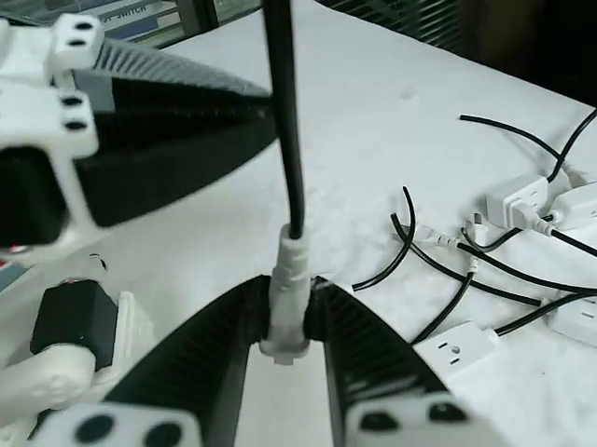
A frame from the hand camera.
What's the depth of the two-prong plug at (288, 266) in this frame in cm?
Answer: about 11.3 centimetres
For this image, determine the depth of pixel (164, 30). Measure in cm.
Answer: about 72.8 centimetres
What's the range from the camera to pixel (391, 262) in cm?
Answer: about 34.0 centimetres
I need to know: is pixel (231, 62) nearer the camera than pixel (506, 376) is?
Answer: nope
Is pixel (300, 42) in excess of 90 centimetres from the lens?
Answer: nope
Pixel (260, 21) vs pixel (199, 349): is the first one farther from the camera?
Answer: yep
